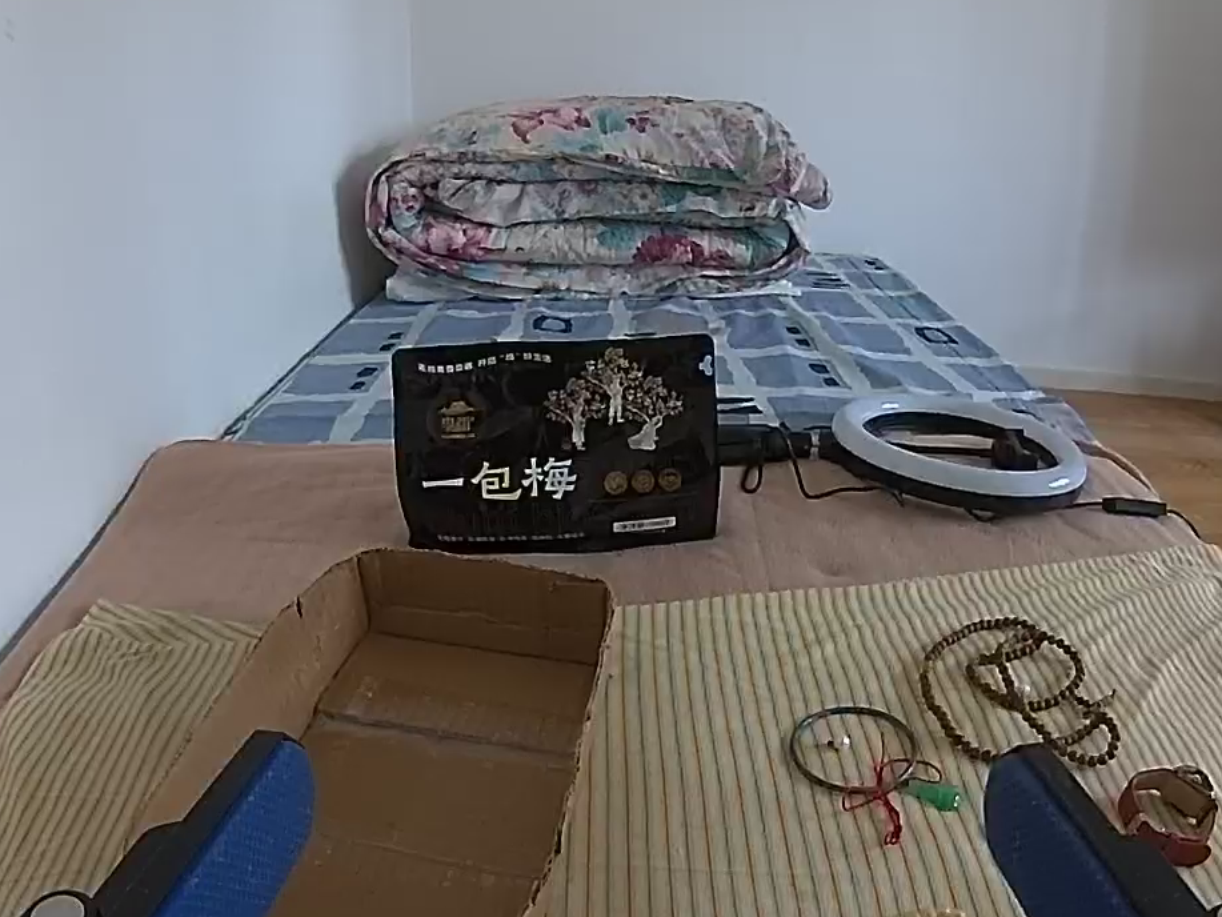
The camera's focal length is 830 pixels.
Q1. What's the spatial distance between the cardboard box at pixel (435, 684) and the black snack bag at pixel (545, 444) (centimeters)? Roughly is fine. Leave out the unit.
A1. 20

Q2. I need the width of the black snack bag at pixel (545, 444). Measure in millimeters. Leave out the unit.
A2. 151

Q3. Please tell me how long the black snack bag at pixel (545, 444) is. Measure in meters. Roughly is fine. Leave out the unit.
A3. 0.23

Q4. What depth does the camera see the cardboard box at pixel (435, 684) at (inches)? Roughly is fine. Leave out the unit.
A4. 18

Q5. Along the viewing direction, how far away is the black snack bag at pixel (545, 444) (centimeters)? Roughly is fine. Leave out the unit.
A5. 59

